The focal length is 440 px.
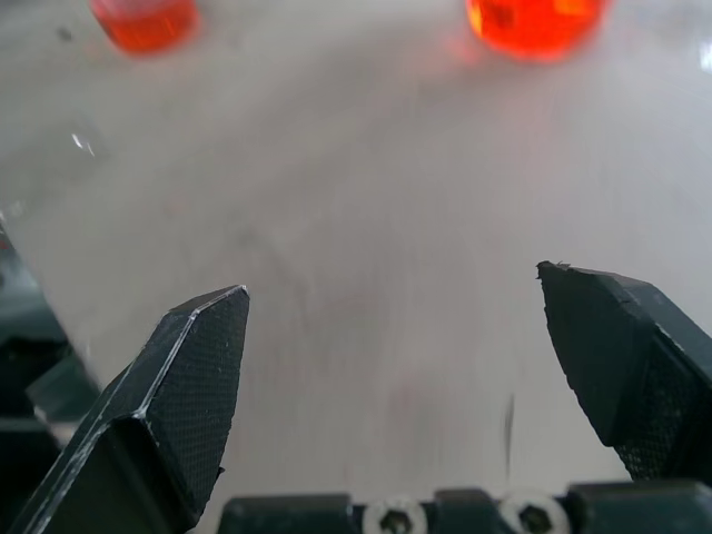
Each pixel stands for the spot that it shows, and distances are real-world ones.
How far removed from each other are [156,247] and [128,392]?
0.165m

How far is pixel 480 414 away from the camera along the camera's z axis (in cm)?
15.1

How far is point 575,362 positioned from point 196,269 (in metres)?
0.163

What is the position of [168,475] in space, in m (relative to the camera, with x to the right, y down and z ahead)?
(-0.026, 0.030, 0.063)

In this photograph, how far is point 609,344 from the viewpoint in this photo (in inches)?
2.92

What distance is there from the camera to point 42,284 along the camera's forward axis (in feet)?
0.692

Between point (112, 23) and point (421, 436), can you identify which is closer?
point (421, 436)

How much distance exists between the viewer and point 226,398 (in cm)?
8.6

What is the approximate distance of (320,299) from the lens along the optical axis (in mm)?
183

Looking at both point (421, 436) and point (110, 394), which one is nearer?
point (110, 394)

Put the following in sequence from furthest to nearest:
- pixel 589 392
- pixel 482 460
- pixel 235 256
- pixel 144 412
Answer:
pixel 235 256 → pixel 482 460 → pixel 589 392 → pixel 144 412

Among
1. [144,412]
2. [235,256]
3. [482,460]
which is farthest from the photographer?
[235,256]

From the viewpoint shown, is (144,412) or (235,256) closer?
(144,412)

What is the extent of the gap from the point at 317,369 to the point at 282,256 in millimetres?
57

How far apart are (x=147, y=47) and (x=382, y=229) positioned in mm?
209

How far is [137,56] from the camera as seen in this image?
29.5cm

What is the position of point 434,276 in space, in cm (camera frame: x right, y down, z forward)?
(3.6, 0.4, 18.1)

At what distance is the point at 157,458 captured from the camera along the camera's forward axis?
61 millimetres

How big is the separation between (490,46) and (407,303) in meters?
0.185

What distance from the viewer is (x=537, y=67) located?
25.2 centimetres

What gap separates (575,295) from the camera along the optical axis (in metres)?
0.087

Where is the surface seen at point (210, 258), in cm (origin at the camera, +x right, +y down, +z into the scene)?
(-6.3, -0.3, 20.4)

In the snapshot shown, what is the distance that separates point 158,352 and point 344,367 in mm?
104
